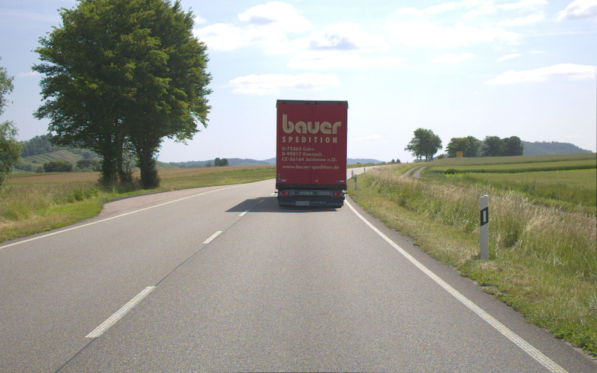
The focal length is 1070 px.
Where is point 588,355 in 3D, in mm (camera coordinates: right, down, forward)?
(2461, 1442, 8974)

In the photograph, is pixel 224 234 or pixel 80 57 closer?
pixel 224 234

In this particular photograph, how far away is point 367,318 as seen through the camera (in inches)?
435

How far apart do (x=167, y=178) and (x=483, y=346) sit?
6396 cm

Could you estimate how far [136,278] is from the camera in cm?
1469

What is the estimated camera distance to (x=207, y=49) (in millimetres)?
69399

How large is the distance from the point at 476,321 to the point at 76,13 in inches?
2250

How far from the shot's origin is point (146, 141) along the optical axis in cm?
7201

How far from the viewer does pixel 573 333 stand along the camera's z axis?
32.4ft

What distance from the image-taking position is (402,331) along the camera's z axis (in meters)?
10.1

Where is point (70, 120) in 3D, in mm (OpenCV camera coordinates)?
(-15614, -4266, 73564)

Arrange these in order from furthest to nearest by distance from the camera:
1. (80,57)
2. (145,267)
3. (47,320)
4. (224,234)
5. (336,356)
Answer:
(80,57), (224,234), (145,267), (47,320), (336,356)

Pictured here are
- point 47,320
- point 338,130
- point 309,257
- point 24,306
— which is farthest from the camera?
point 338,130

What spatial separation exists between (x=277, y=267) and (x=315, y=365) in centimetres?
827

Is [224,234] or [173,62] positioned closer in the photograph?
[224,234]

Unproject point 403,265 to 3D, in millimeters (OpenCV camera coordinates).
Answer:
(1725, 1321, 17134)

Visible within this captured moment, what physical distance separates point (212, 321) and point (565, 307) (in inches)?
147

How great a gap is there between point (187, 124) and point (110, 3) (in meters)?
12.4

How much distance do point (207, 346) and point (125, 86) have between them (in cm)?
5531

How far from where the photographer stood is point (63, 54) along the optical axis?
65259mm

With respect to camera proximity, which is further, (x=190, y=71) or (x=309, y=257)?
(x=190, y=71)

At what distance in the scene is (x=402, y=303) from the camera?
12.4 meters

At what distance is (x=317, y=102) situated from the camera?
37.3 metres
